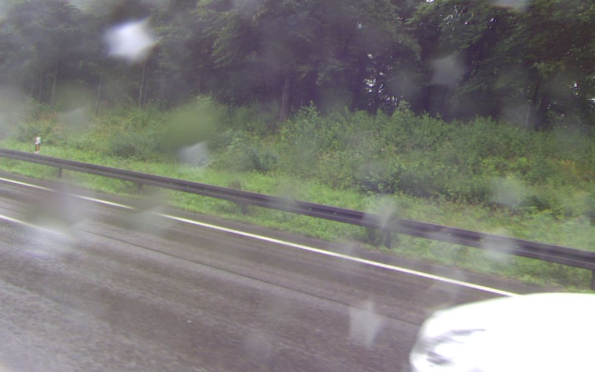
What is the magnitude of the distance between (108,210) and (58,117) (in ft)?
52.9

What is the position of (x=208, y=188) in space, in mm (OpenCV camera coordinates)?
(-2302, 63, 14747)

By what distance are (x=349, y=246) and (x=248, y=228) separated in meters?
2.72

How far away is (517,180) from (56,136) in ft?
63.1

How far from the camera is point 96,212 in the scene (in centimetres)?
1180

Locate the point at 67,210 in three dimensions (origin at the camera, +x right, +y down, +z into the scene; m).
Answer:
(-4.58, 0.46, 11.61)

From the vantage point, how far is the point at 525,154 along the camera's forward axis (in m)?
16.4

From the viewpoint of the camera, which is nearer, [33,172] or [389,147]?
[389,147]

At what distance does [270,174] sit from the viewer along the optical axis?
1746cm

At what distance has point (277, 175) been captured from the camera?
1733cm

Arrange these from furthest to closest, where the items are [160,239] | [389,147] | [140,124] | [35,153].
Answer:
[140,124]
[35,153]
[389,147]
[160,239]

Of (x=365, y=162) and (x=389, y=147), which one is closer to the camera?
(x=365, y=162)

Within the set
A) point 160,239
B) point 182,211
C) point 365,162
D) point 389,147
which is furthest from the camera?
point 389,147

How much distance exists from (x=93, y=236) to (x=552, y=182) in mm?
11054

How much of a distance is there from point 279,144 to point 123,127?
883 cm

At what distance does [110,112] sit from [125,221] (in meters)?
19.9

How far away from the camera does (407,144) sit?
18272mm

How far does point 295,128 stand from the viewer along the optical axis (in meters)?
21.1

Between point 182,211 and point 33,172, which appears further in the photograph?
point 33,172

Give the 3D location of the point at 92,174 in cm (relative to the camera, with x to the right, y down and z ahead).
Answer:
(-691, -40, 1951)

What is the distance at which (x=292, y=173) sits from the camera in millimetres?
17195

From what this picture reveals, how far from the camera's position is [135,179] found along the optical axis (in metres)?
16.5

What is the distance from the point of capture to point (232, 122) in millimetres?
23663
